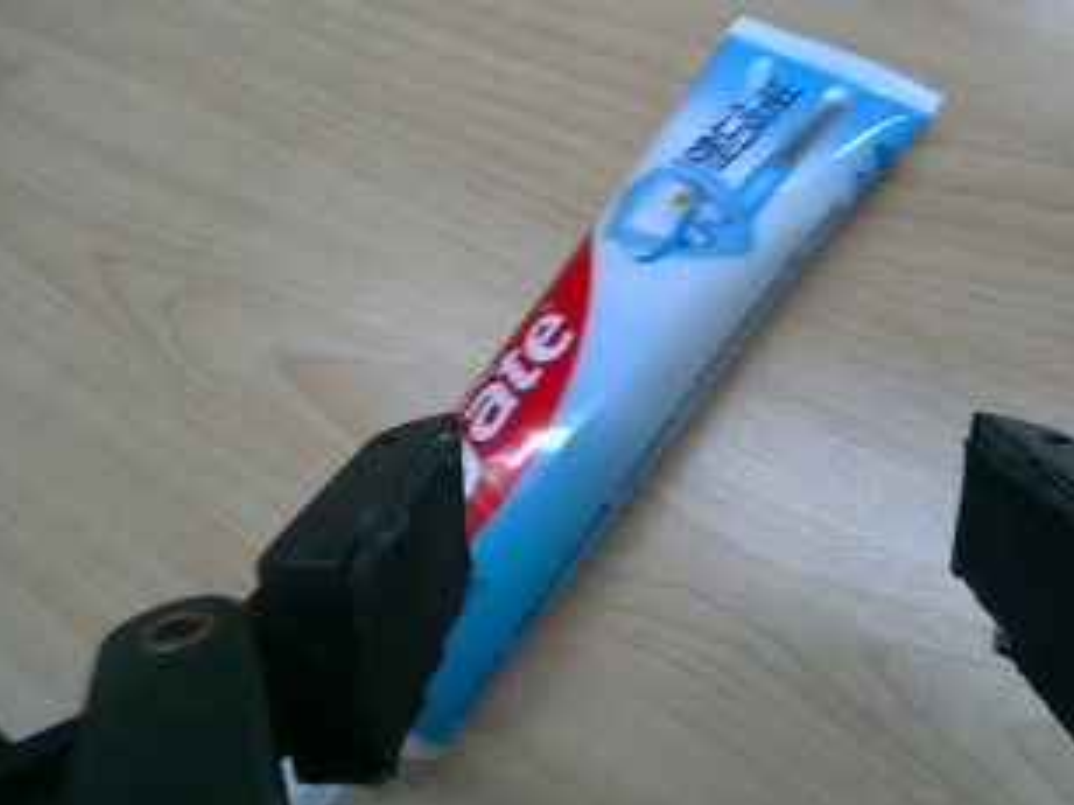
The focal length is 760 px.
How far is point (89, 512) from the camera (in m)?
0.184
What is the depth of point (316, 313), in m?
0.199
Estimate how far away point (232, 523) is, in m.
0.179
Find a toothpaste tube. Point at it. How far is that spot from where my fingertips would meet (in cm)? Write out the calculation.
Where the fingertips would meet: pixel (706, 463), depth ≈ 11.2 cm
Toothpaste tube: pixel (799, 117), depth ≈ 18.8 cm
Ahead = object depth - fingertip depth = 18.8 - 11.2 = 7.6 cm
Right of the fingertips ≈ 2.9 cm
Down from the fingertips ≈ -8.1 cm
Distance = √(ahead² + right² + down²) = √(7.6² + 2.9² + (-8.1)²) = 11.5 cm
